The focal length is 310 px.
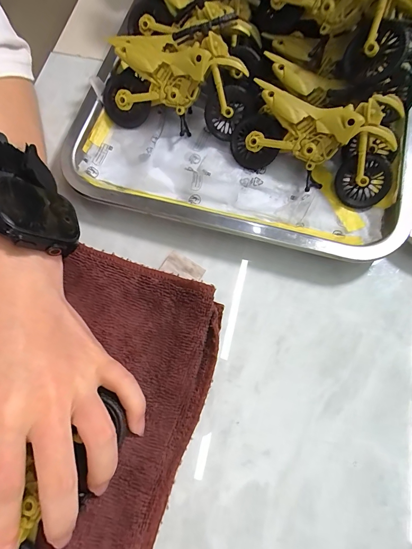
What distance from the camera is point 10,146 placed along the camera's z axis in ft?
0.641

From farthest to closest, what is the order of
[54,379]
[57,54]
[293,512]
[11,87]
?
1. [57,54]
2. [11,87]
3. [293,512]
4. [54,379]

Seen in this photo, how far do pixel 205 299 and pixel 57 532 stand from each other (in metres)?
0.142

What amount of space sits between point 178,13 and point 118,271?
21.7 centimetres

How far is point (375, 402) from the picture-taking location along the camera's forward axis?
0.208 m

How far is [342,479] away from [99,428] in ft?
0.492

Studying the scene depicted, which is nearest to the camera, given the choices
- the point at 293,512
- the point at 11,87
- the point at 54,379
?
the point at 54,379

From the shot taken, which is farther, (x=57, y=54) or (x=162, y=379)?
(x=57, y=54)

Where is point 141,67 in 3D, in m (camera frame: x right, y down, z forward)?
(-0.048, -0.154, 0.233)

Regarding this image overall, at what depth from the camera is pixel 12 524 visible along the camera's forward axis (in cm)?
15.7

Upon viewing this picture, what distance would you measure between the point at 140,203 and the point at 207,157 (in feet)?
0.237

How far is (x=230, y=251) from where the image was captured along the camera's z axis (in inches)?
9.13

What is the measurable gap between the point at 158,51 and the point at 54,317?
0.208 metres

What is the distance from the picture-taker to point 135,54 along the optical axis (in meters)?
0.234

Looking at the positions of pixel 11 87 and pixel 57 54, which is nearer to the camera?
pixel 11 87

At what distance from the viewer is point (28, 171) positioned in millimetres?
191

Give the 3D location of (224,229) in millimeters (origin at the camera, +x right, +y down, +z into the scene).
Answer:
(13, -32, 219)

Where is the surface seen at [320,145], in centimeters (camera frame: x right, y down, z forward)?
(8.4, -9.5, 23.0)

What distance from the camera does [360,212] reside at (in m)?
0.241

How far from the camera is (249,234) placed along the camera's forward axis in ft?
0.725

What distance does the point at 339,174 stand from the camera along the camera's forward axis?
24.7 centimetres

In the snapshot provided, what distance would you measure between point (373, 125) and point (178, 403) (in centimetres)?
22.4
